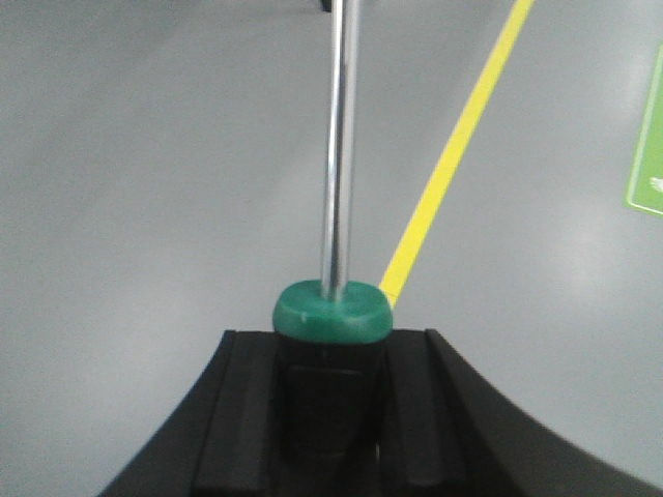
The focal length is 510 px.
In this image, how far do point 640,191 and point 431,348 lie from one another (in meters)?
1.63

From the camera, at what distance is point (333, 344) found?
100 millimetres

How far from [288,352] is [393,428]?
0.95 inches

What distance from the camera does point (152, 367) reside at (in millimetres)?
1291

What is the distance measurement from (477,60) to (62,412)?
5.438ft

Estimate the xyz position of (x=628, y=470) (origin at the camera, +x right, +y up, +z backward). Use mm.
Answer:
(624, -496, -1074)

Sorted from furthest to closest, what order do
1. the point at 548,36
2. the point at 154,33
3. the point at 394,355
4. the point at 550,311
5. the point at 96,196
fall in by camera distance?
1. the point at 154,33
2. the point at 548,36
3. the point at 96,196
4. the point at 550,311
5. the point at 394,355

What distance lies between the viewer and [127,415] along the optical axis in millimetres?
1229

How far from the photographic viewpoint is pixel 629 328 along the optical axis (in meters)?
1.25

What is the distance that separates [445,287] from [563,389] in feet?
1.16

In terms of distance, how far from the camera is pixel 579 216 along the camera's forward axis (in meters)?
1.44

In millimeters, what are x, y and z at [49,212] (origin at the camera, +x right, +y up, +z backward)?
(-840, 58, -1575)

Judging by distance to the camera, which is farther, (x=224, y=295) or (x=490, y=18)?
(x=490, y=18)

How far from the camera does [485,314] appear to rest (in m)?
1.30

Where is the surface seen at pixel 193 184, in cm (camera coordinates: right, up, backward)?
(-41.6, 14.6, -160.1)

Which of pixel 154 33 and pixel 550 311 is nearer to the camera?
pixel 550 311

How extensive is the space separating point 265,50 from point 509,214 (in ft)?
3.54

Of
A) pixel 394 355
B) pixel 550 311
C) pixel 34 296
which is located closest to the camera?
pixel 394 355

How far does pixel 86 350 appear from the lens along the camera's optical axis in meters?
1.33

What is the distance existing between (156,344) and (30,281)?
17.11 inches

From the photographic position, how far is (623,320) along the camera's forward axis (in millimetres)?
1266

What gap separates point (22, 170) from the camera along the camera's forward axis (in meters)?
1.67

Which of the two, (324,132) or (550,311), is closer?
(550,311)
